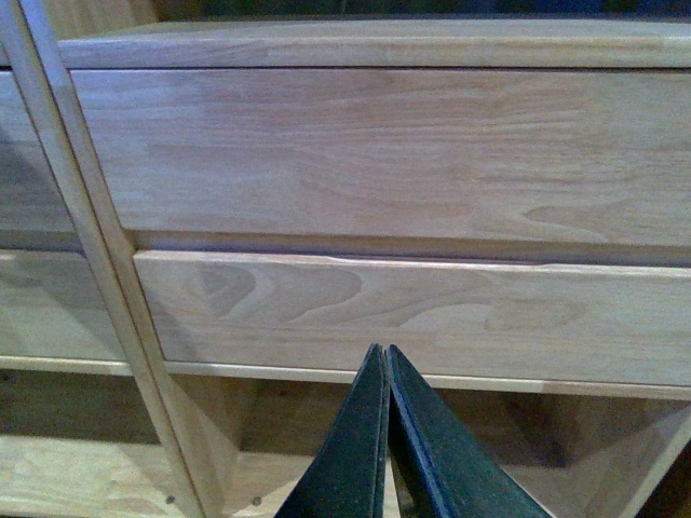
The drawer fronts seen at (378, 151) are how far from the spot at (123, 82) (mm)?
The segment joining the spot at (123, 82) and the drawer fronts seen at (378, 151) has a length of 191 mm.
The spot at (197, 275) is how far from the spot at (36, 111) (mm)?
The segment joining the spot at (36, 111) and the spot at (197, 275) has a length of 176 mm.
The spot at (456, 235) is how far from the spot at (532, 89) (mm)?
The segment joining the spot at (532, 89) and the spot at (456, 235) has a length of 123 mm.
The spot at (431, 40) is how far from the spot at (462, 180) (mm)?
The segment joining the spot at (462, 180) and the spot at (431, 40) has a length of 103 mm.
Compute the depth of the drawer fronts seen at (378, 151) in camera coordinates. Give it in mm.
The estimated depth of the drawer fronts seen at (378, 151) from the camera is 321 mm.
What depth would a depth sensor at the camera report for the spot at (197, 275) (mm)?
As far as I can tell, the spot at (197, 275) is 400 mm from the camera.
